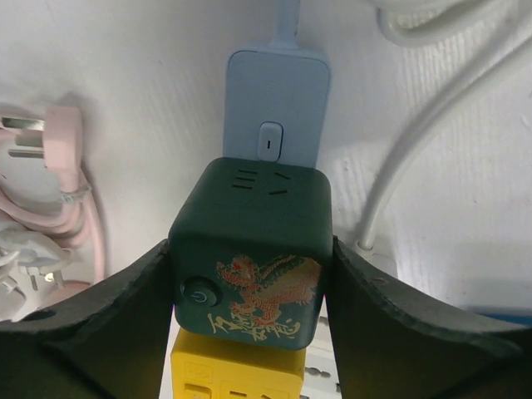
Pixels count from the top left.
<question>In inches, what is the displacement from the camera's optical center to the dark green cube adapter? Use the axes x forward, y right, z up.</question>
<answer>4.6, 0.0, -0.5</answer>
